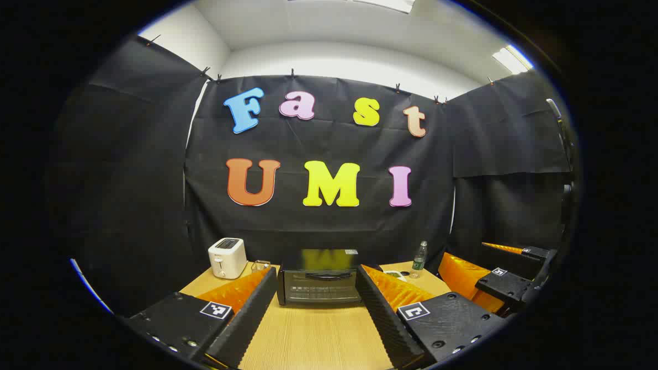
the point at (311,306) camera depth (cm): 43.3
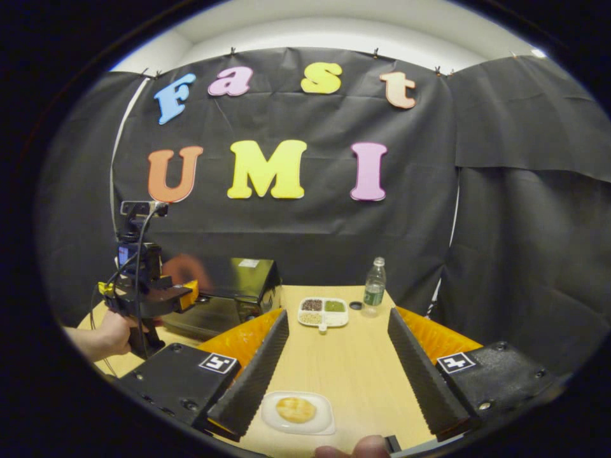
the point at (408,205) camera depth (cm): 86.1
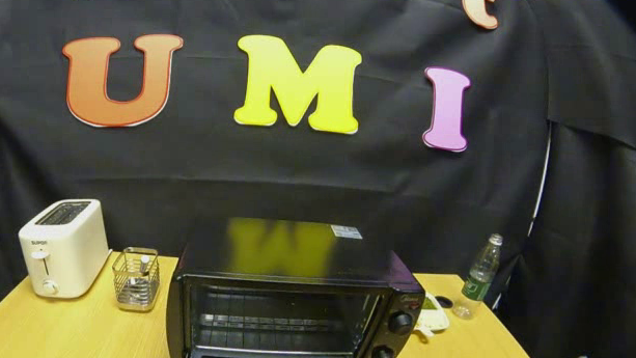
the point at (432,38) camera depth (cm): 88.0
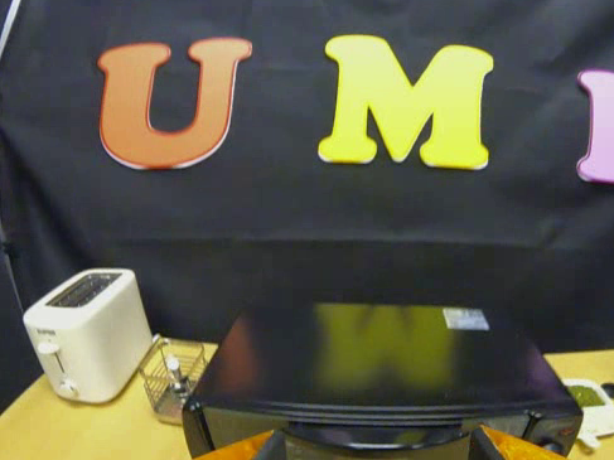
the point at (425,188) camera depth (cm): 69.3
